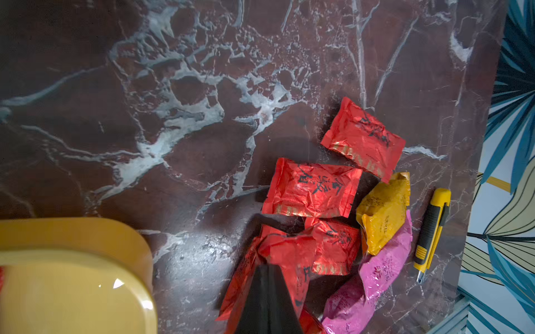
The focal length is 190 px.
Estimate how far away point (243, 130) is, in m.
0.172
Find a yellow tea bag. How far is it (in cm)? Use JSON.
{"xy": [381, 209], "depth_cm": 20.8}
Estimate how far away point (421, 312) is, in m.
0.375
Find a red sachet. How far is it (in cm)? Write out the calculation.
Pixel: (357, 136)
Endpoints: (353, 160), (378, 120)
Span in the image = √((378 - 353)² + (160 - 120)²) = 47 px
Real span ≈ 4.9 cm
Distance = focal length × real span / span in the image = 190 × 4.9 / 47 = 19.8 cm
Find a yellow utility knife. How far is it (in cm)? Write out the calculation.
Pixel: (437, 211)
Endpoints: (417, 268), (445, 189)
Span in the image = √((445 - 417)² + (268 - 189)²) = 84 px
Real span ≈ 13.4 cm
Distance = focal length × real span / span in the image = 190 × 13.4 / 84 = 30.3 cm
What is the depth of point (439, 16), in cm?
25.2
